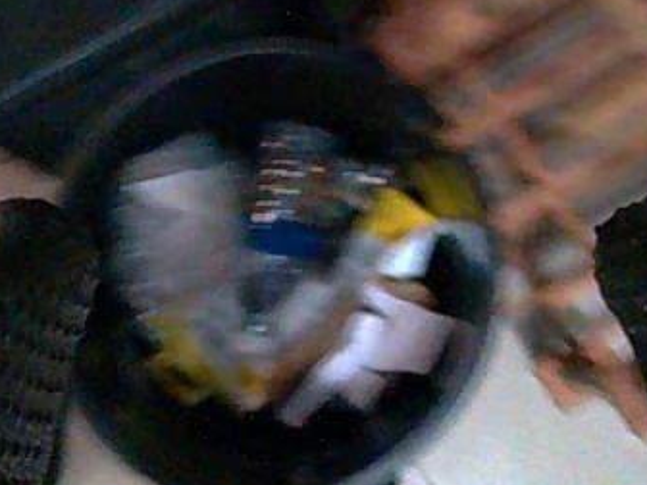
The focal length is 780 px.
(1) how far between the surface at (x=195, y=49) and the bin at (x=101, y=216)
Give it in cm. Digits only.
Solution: 11.9
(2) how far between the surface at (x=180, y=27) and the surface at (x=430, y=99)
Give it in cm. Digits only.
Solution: 15.8
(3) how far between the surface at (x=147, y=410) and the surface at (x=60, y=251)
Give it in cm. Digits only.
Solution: 38.8
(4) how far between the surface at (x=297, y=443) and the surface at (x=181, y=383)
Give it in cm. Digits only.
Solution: 8.2
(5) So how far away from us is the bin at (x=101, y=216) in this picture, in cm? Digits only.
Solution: 45.5
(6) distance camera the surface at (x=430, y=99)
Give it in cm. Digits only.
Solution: 40.5
